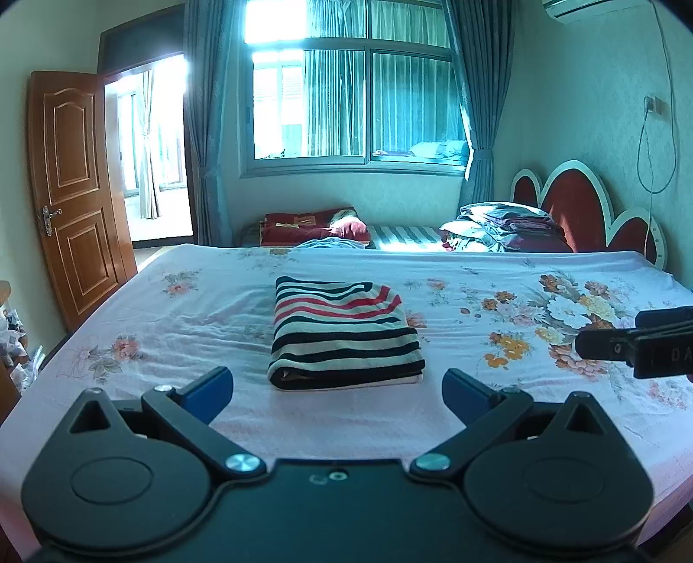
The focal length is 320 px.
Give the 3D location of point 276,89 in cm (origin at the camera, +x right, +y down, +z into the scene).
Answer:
(-45.2, -149.1, 198.4)

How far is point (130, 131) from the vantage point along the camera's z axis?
10.498ft

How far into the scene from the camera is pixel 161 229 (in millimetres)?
3219

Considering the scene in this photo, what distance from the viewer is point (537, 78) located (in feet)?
5.36

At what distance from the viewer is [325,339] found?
0.47 meters

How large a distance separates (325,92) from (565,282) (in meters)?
2.04

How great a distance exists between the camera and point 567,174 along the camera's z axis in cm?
152.4

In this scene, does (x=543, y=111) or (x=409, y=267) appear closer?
(x=409, y=267)

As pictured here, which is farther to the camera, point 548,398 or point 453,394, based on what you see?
point 548,398

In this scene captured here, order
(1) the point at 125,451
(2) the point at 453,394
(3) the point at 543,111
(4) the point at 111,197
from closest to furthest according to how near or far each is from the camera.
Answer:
(1) the point at 125,451
(2) the point at 453,394
(3) the point at 543,111
(4) the point at 111,197

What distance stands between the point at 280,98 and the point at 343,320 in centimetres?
214.6

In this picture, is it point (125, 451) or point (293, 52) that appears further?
point (293, 52)

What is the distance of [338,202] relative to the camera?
88.62 inches

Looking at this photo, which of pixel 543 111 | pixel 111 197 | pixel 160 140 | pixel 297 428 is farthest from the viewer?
pixel 160 140

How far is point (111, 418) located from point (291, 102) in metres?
2.46

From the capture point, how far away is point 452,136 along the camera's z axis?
215.9 centimetres

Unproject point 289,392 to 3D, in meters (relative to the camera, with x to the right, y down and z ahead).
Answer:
(-0.069, 0.136, 0.429)

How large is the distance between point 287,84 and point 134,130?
105.18 inches

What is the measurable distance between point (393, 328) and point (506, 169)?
7.461 ft

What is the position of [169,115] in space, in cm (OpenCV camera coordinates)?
(-204.2, -215.6, 306.2)

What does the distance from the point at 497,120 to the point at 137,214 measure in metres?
4.06

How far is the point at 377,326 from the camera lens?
501 mm

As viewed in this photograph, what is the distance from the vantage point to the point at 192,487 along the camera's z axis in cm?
4.9
